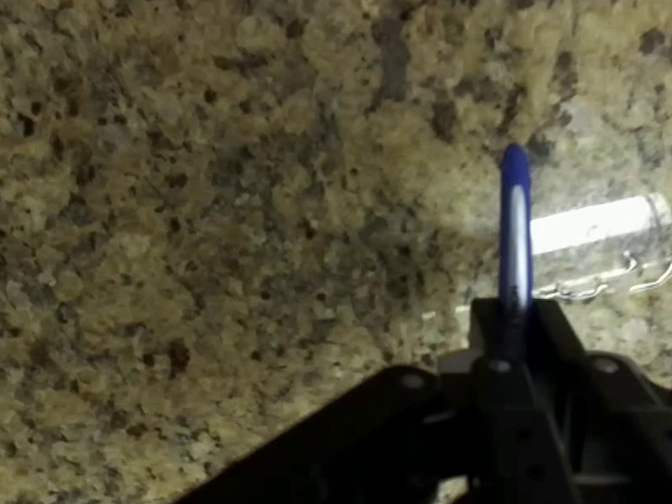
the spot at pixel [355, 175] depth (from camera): 0.224 m
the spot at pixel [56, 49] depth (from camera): 0.224 m
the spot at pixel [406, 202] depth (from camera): 0.225 m
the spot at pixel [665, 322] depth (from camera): 0.225 m
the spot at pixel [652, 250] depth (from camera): 0.221 m
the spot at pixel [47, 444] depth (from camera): 0.248 m
